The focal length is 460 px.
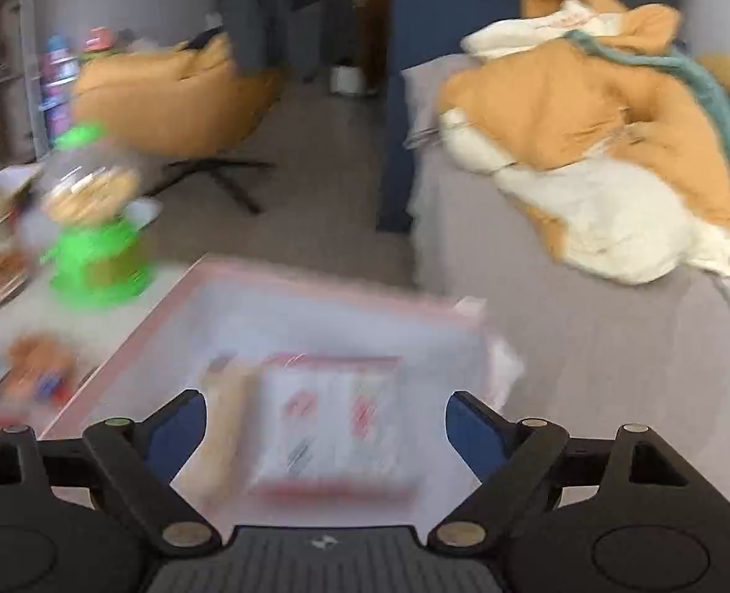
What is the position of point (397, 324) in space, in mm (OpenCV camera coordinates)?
(21, 18, 302)

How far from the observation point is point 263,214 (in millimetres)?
1711

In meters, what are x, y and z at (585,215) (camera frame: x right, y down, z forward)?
(0.320, -0.115, 0.613)

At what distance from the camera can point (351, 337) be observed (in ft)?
1.02

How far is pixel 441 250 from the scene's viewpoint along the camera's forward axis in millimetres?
689

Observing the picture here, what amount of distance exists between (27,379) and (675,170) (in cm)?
82.3

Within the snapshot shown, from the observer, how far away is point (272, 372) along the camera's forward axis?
0.933 feet

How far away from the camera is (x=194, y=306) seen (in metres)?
0.31

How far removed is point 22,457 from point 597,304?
594mm

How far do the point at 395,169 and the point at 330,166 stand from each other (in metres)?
0.74

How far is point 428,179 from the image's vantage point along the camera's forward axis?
1052 mm

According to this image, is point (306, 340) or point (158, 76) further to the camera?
point (158, 76)

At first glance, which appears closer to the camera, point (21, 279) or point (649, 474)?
point (649, 474)

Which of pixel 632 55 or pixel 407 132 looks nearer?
pixel 632 55

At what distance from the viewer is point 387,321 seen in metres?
0.30

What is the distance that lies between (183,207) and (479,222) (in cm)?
135.0

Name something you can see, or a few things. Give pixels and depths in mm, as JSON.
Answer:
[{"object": "box", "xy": [169, 322], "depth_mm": 279}, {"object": "slim beige bar", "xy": [222, 431], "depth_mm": 247}, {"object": "orange jacket", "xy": [586, 142], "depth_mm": 696}]

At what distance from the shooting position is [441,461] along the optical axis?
25.8 cm
